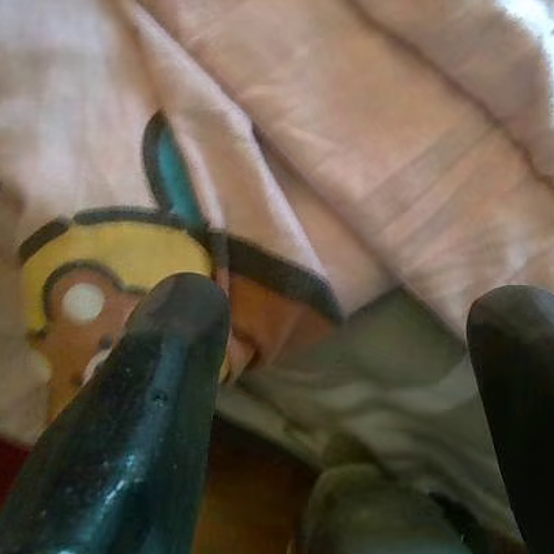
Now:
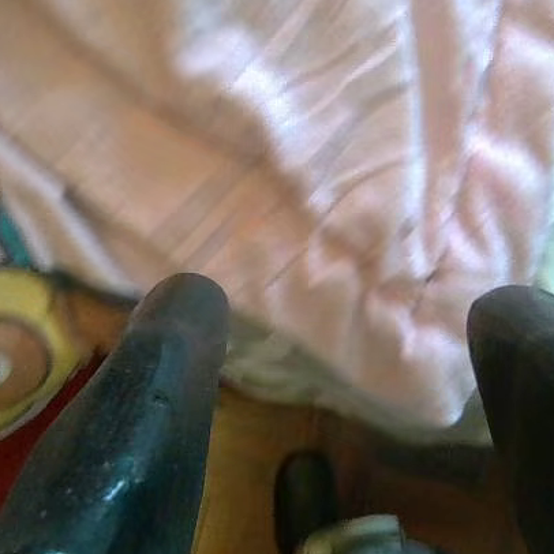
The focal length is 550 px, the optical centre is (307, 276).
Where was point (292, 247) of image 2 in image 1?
[536, 240]
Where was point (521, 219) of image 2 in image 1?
out of view
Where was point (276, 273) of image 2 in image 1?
[511, 274]
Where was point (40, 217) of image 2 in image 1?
[215, 157]
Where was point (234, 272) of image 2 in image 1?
[457, 266]
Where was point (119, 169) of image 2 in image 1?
[332, 106]
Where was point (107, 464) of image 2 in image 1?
on the gripper
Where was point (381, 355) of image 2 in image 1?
out of view
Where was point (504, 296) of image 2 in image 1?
on the gripper
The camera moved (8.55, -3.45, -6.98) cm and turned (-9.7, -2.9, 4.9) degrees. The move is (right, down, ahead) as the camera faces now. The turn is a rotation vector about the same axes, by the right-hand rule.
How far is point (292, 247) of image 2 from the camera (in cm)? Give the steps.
Same point in image 1: (536, 240)
Lens distortion: small
Corrected for the turn = (536, 240) rotated by (9.7, 2.9, -4.9) degrees = (569, 121)
Shift in x = 569 - 292 = 277 px
Pixels from centre = 569 - 307 = 262 px
Depth = (focal length * move right - pixels from centre * move ahead) / shift = (550 * 8.55 - 262 * (-6.98)) / 277 = (4702.5 - (-1828.76)) / 277 = 6531.26 / 277 = 23.6 cm
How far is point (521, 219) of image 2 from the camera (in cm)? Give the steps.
Same point in image 1: out of view, so can't triangulate
Depth by eye: about 25.0 cm
